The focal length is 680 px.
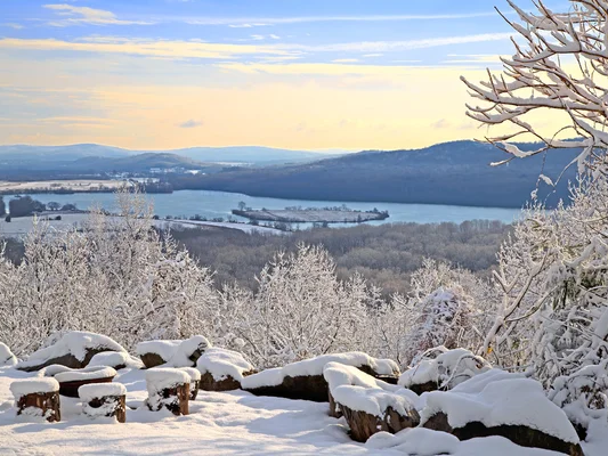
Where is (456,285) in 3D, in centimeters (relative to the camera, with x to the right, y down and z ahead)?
(476, 179, 2107)

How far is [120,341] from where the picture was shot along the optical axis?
22.8 metres

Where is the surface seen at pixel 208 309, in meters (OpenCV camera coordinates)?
(-3.86, 3.29, 27.42)

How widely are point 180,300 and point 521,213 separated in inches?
580

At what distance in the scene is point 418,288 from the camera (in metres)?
25.5

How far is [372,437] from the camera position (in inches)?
290

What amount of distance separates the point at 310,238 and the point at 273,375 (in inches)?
2713

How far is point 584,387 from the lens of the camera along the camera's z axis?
7335mm

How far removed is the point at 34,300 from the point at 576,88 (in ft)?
80.1

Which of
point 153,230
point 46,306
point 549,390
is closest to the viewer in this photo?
point 549,390

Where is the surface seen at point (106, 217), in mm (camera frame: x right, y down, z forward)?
(-10763, -590, 37208)

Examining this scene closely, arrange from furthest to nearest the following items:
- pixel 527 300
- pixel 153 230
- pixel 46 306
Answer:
pixel 153 230 → pixel 46 306 → pixel 527 300

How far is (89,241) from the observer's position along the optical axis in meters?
35.6

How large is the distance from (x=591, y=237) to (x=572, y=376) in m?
1.65

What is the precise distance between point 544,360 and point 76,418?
5254 millimetres

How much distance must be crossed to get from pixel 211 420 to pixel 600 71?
588 centimetres

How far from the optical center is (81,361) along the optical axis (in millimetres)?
12009

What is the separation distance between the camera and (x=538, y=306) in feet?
26.4

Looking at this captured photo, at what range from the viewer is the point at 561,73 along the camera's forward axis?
6.57m

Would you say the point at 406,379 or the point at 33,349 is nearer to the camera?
the point at 406,379

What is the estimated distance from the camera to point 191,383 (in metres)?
8.81

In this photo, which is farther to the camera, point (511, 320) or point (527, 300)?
point (527, 300)

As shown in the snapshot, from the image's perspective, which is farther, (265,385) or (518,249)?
(518,249)
